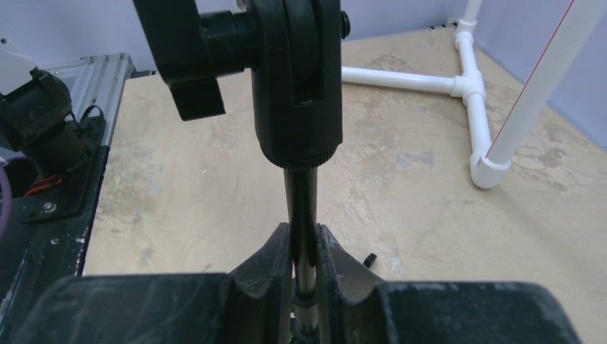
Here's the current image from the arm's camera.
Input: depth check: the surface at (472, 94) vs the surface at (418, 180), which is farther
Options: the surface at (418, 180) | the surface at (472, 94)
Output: the surface at (472, 94)
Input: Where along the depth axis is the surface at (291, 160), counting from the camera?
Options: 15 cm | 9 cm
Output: 9 cm
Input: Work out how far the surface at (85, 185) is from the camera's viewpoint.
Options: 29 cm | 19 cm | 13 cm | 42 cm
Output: 42 cm
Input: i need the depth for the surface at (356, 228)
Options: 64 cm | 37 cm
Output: 37 cm
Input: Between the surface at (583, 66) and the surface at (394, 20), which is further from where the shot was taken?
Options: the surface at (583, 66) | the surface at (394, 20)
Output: the surface at (394, 20)
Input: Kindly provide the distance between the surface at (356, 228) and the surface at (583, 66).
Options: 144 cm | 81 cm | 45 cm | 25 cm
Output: 45 cm
